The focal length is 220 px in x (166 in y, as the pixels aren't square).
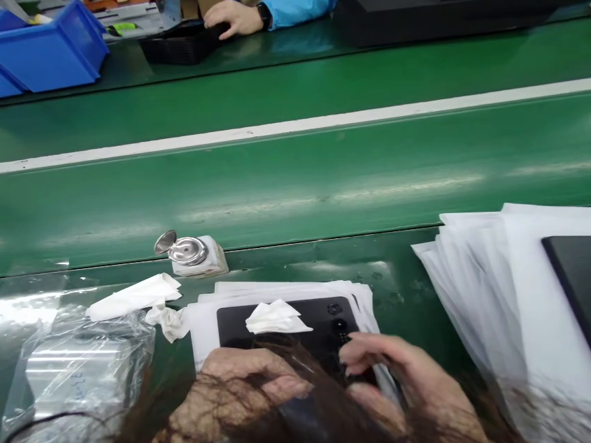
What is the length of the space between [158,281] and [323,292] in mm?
223

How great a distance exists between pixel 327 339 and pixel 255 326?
3.21 inches

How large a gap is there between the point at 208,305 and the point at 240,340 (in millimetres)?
63

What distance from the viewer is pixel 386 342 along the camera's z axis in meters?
0.192

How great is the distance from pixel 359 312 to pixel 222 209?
0.896 feet

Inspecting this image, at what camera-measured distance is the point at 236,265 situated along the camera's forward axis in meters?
0.305

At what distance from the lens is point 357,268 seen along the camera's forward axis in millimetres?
330

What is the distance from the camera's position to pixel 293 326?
9.75 inches

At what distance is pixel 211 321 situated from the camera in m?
0.246

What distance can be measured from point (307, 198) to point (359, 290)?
19.9 cm

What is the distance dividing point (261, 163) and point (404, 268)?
0.317m

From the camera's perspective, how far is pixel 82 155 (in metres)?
0.387

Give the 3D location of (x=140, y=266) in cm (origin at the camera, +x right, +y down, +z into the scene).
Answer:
(-22.9, 8.8, 28.5)

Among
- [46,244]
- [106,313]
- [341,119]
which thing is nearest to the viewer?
[106,313]

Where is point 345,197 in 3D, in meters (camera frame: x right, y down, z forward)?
(0.078, -0.052, 0.398)

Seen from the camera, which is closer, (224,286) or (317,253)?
(224,286)

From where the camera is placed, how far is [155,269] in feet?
0.939

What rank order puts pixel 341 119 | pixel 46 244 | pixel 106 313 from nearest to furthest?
1. pixel 106 313
2. pixel 46 244
3. pixel 341 119

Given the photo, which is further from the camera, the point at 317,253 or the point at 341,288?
the point at 317,253

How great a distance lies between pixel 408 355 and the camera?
188 mm

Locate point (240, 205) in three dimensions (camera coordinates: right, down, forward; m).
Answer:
(-0.093, -0.036, 0.368)

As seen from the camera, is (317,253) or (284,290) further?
(317,253)

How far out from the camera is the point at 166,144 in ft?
1.363
